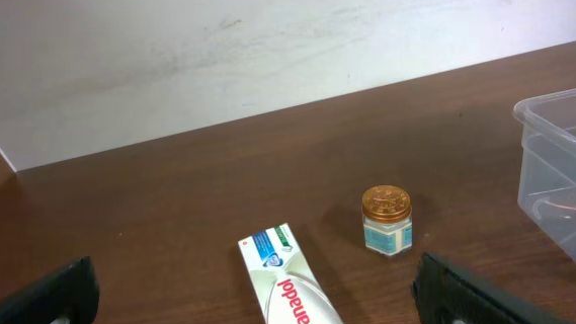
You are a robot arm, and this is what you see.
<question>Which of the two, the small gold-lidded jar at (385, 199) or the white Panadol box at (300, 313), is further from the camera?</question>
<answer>I'd go with the small gold-lidded jar.</answer>
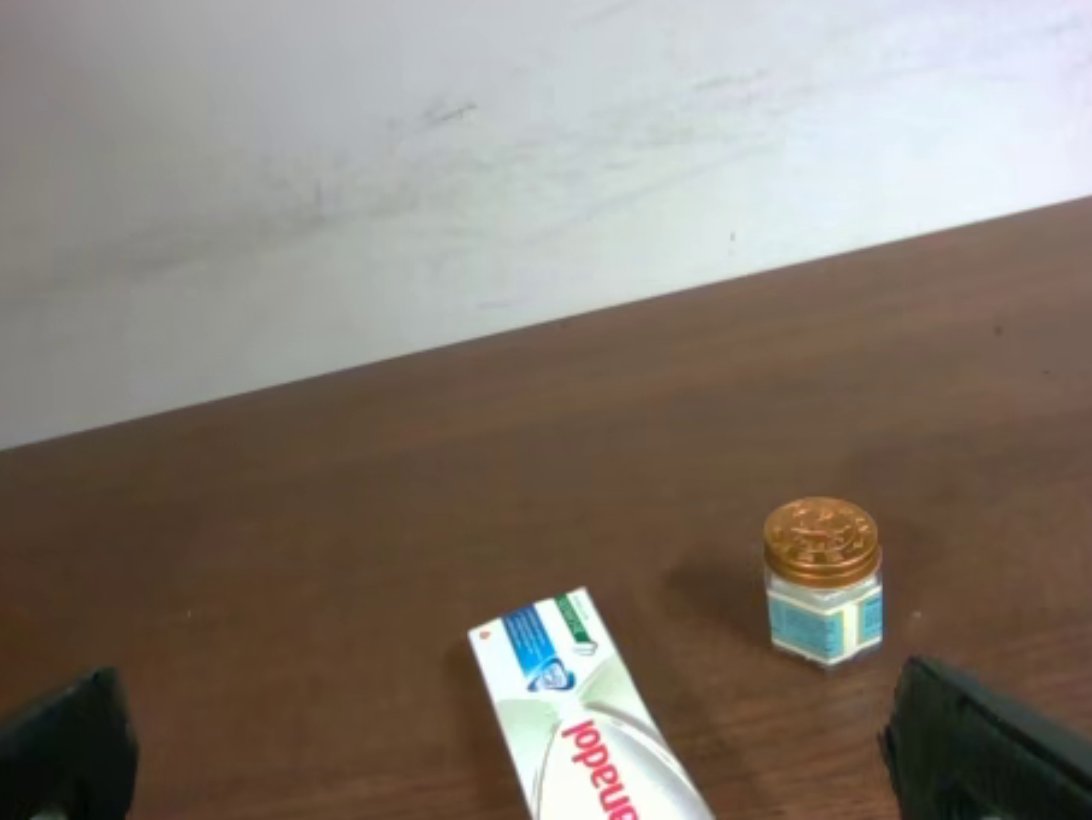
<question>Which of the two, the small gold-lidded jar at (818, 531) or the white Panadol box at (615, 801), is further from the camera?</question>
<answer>I'd go with the small gold-lidded jar.</answer>
